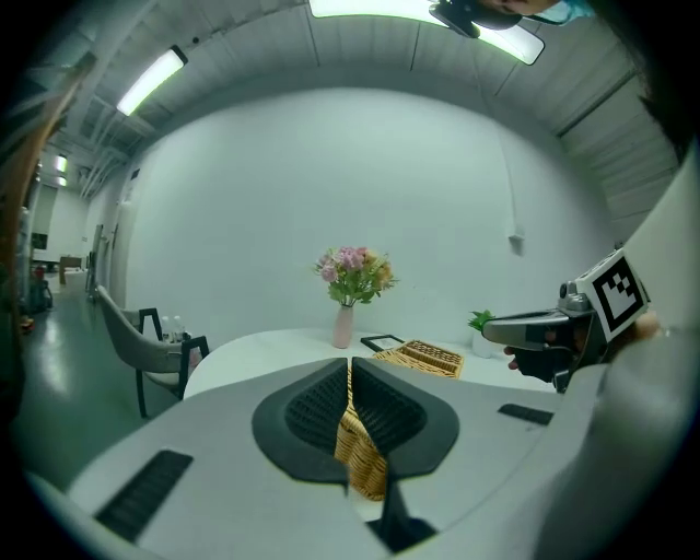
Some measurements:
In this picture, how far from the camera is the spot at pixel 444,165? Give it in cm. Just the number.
68.5

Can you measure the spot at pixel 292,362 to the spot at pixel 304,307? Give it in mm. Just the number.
374

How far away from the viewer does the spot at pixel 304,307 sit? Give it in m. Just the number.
0.719

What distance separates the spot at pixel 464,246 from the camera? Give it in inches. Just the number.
26.4

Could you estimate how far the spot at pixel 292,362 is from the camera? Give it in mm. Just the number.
357

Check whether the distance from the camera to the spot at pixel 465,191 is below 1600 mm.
yes

